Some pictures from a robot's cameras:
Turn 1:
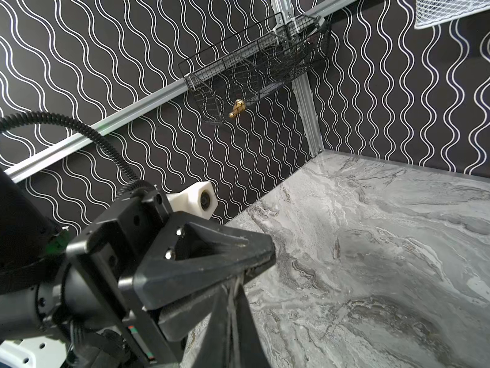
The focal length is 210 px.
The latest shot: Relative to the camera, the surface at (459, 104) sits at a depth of 44.3 cm.
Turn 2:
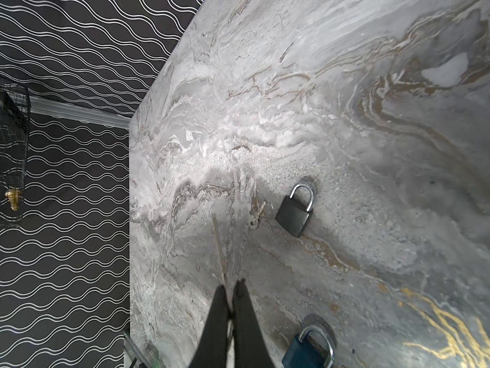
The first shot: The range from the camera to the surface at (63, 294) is 11.8 cm.
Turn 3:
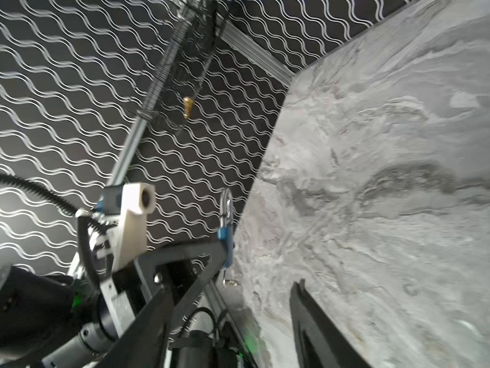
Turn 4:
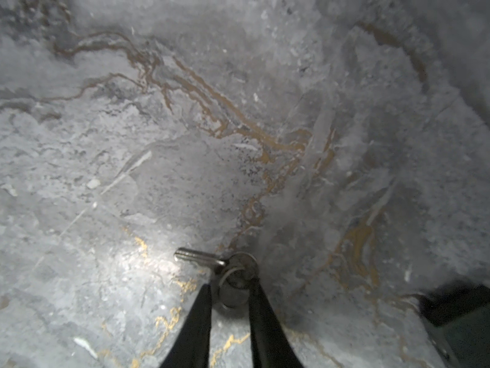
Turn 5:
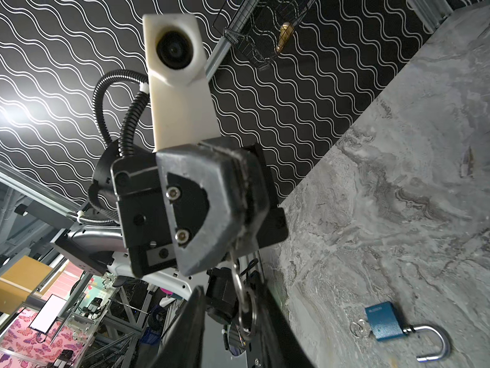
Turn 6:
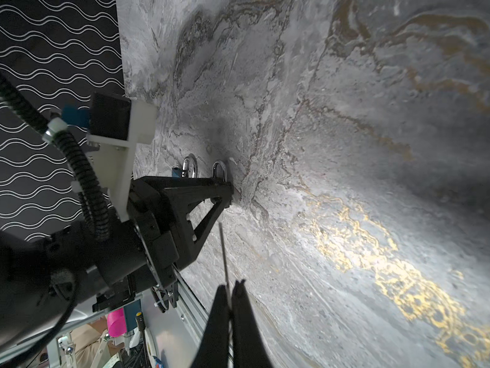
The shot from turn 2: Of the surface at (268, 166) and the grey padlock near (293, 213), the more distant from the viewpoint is the surface at (268, 166).
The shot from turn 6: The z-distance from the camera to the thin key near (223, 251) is 26.7 cm.
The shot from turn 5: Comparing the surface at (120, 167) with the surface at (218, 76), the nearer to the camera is the surface at (120, 167).
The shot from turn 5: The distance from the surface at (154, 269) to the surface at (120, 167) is 5.9 cm.
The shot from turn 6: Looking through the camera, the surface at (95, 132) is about 13.6 cm away.
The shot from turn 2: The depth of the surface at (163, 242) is 47.7 cm.
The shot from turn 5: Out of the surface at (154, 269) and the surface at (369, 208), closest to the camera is the surface at (154, 269).
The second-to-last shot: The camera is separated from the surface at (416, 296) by 28.5 cm.
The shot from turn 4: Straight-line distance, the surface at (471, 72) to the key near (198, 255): 13.6 cm.
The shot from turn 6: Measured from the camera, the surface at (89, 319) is 46.1 cm away.
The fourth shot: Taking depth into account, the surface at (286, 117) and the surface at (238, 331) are 9.7 cm apart.
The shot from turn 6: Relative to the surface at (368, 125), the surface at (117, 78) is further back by 48.1 cm.
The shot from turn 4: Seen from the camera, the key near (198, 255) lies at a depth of 9.6 cm.
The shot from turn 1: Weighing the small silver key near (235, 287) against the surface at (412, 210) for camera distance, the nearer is the small silver key near (235, 287).
